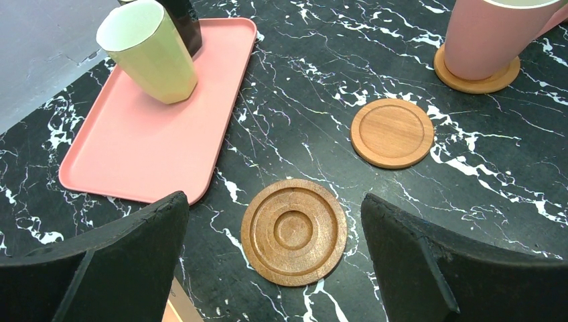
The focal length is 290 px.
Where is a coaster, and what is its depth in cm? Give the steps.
Pixel: (295, 225)
Edge pixels: (294, 179), (294, 286)
Size in the image = 286 − 179 = 107 px
True size ≈ 10.7 cm
Depth = focal length × true size / size in the image = 290 × 10.7 / 107 = 29.0 cm
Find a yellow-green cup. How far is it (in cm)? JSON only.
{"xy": [138, 38], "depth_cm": 31.0}
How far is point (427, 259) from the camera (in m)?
0.085
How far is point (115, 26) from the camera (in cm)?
32.6
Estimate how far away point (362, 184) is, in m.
0.312
